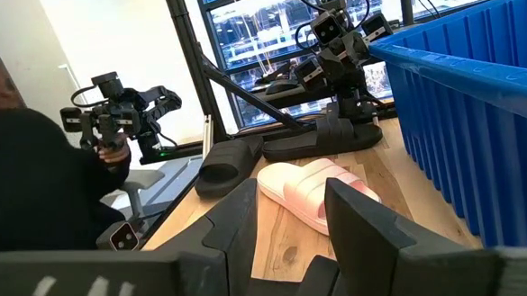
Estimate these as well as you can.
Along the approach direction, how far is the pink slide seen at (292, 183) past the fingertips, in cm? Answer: approximately 29.2 cm
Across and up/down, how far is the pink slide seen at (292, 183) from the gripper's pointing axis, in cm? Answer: 2.7 cm to the right, 15.8 cm down
